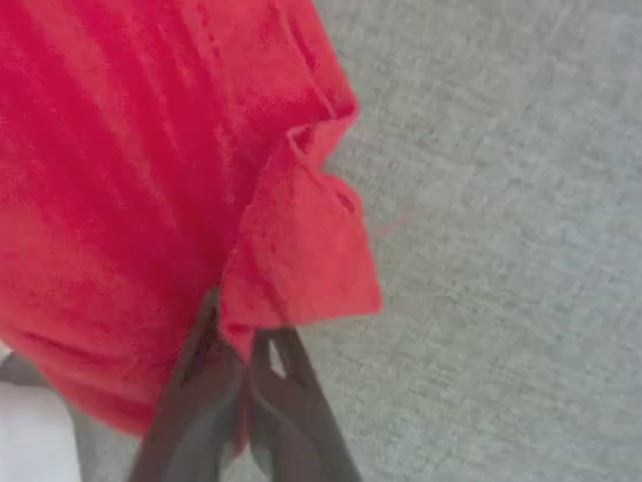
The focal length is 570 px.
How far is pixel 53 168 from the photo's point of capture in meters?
0.095

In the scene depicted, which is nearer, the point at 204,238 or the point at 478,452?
the point at 204,238

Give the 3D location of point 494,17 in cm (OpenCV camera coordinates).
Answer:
(2.9, -3.8, 10.3)

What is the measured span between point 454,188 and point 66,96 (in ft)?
0.235

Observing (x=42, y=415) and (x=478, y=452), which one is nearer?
(x=42, y=415)

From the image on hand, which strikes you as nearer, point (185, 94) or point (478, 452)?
point (185, 94)

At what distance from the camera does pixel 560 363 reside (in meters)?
0.123

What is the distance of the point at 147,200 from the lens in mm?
99

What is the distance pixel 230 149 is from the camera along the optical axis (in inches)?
3.90

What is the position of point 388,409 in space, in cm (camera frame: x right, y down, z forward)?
(1.4, 3.5, 12.2)

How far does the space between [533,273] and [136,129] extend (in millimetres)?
79

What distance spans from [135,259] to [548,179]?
7.7cm

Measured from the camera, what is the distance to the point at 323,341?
11.5cm

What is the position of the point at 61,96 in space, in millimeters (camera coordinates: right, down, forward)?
(-45, -25, 93)

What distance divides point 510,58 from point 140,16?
64 millimetres

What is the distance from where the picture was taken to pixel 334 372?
11.7 centimetres

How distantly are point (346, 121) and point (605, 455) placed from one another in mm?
91

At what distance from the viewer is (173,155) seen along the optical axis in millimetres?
98

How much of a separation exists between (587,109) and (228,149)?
0.064 m

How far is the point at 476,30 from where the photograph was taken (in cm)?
10.3

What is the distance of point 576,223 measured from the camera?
11.4cm
